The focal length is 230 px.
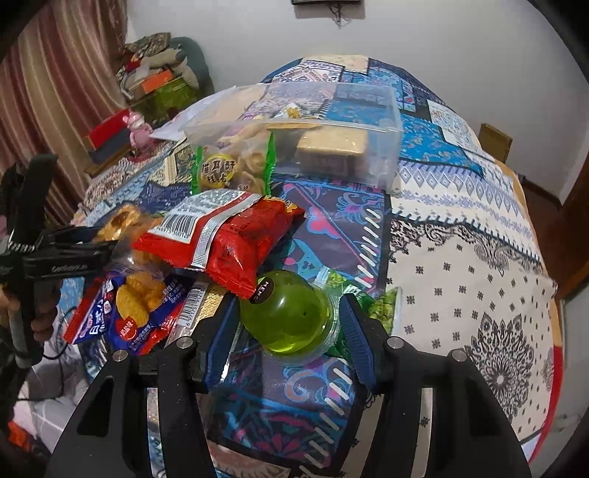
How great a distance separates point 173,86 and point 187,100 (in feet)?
0.546

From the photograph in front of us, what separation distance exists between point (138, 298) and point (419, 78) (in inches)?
60.64

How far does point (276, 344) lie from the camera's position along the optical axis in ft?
0.367

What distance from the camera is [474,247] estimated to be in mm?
148

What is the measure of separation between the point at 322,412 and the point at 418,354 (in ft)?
0.233

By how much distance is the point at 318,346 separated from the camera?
118 millimetres

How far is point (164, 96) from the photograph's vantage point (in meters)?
1.129

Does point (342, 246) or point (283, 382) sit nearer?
point (283, 382)

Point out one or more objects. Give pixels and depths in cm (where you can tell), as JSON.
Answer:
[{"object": "red chip bag", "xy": [228, 235], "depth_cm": 11.5}, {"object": "blue-and-red packet", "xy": [129, 305], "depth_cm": 10.8}, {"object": "clear plastic bin", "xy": [331, 121]}, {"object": "green jelly cup", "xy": [291, 316], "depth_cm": 10.8}]

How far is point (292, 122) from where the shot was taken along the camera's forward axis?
193mm

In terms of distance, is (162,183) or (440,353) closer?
(440,353)

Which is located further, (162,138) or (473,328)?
(162,138)

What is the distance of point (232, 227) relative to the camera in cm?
12.1

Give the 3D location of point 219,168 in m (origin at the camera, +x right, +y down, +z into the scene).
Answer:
(-0.063, -0.069, 0.194)

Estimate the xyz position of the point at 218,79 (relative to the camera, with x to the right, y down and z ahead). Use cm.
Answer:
(-52.5, -125.5, 135.0)

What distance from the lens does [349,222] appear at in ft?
0.630

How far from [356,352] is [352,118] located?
35.5 cm

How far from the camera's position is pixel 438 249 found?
15.5cm
